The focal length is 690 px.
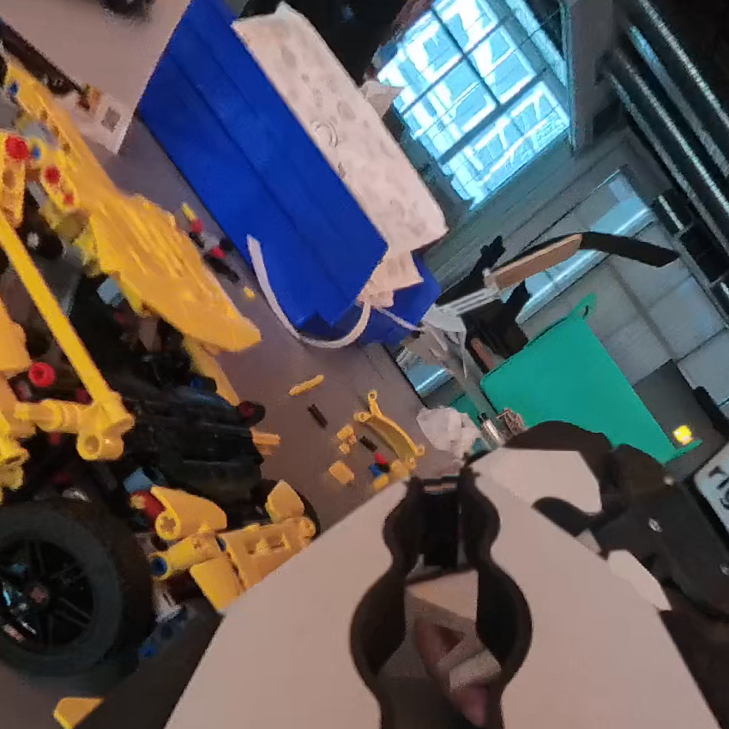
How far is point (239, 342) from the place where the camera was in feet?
0.784

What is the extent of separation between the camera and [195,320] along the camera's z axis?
221mm

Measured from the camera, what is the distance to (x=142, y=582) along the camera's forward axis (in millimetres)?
167

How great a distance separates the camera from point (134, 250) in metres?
0.217

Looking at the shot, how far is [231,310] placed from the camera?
0.252 meters

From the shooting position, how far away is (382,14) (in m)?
1.735

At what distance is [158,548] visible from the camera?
193 mm

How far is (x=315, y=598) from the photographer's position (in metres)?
0.094

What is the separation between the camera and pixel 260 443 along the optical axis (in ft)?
0.880
